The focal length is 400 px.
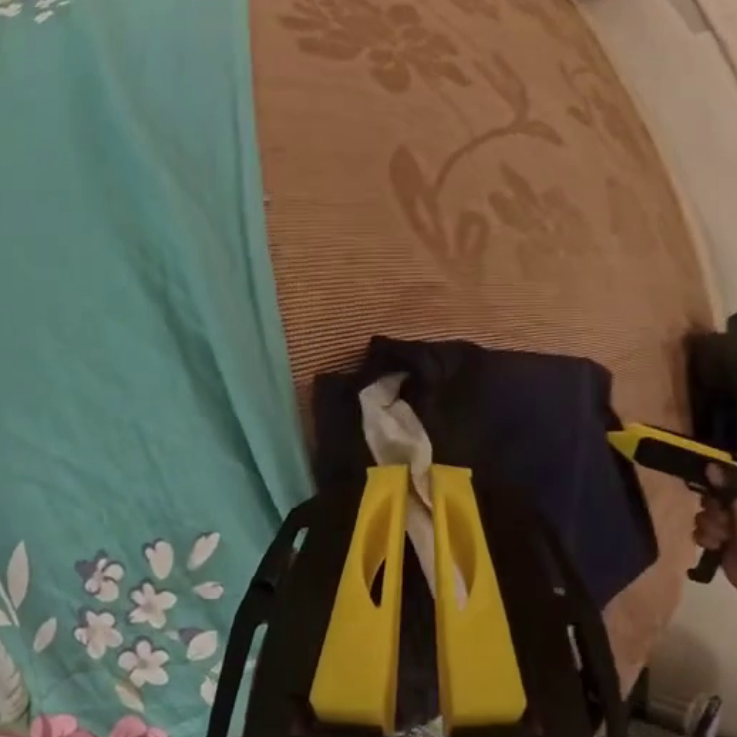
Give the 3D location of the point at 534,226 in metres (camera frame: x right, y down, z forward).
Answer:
(0.142, -0.133, 0.336)

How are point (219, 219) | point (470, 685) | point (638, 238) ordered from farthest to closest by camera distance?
point (638, 238) > point (219, 219) > point (470, 685)

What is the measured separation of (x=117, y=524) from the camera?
0.135 meters

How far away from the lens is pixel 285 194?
21.6 cm

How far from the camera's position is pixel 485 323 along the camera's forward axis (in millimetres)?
272

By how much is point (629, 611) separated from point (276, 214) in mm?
456

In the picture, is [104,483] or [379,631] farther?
[104,483]

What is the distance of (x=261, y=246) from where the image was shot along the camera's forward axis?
19.2 cm

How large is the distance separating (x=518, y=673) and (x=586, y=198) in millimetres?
498

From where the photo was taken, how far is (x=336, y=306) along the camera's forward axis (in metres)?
0.214

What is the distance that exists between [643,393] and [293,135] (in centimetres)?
43.1

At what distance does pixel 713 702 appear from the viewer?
684 mm

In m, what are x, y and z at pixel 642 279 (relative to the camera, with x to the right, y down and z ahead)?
(0.353, -0.139, 0.458)

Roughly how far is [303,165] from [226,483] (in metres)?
0.179

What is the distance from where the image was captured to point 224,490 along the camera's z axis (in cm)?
16.0

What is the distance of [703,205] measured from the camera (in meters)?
0.705

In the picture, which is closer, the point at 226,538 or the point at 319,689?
the point at 319,689

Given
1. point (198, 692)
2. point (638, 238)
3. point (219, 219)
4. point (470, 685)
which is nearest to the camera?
point (470, 685)

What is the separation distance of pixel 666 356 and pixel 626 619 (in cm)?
35.9

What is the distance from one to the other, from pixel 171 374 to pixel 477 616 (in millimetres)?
149

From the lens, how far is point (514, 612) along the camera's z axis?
6.5 centimetres

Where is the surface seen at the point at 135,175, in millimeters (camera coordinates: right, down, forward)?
(-111, -97, 170)

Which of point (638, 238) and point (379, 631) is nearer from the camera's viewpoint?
point (379, 631)
